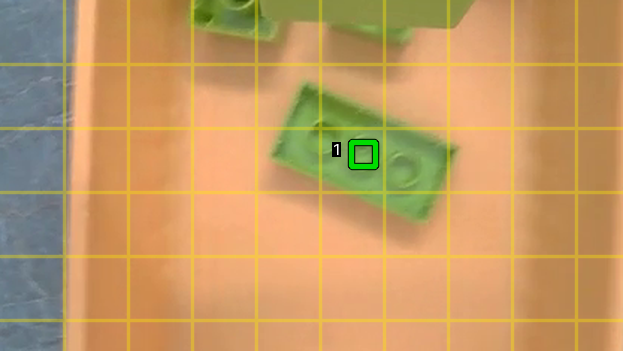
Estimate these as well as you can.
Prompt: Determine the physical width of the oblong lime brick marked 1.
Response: 3.0 cm

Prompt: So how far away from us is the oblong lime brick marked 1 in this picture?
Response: 21.9 cm

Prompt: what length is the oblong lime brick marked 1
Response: 6.3 cm

